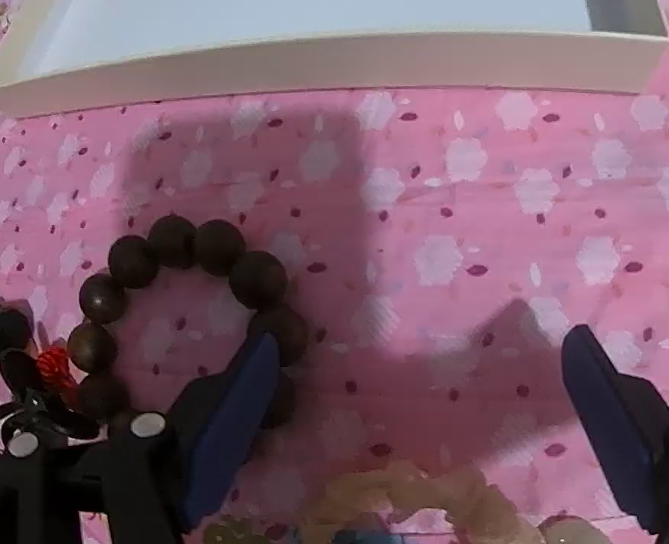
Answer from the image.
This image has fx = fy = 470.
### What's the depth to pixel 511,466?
127 millimetres

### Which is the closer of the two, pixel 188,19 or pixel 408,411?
pixel 408,411

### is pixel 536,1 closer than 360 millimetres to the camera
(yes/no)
yes

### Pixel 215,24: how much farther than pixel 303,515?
63 millimetres

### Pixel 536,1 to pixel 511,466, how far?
181 millimetres

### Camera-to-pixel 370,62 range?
153 millimetres

